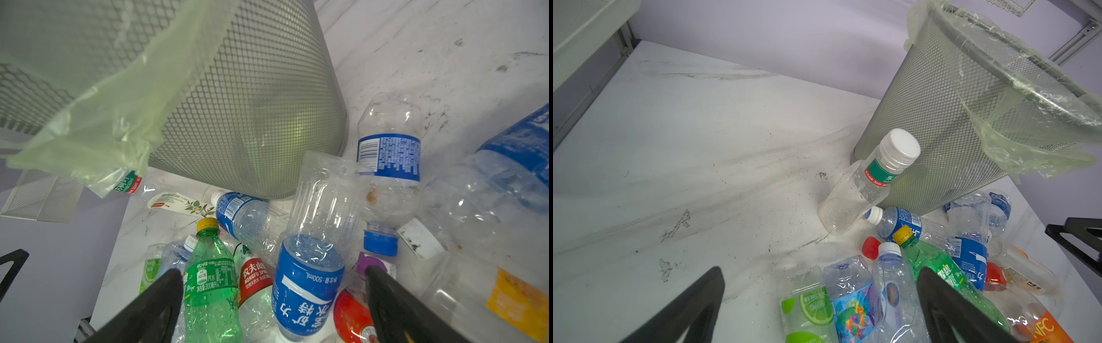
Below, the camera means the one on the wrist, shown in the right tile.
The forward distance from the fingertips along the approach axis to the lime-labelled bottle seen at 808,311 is 7.0 centimeters.
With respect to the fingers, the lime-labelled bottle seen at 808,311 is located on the left.
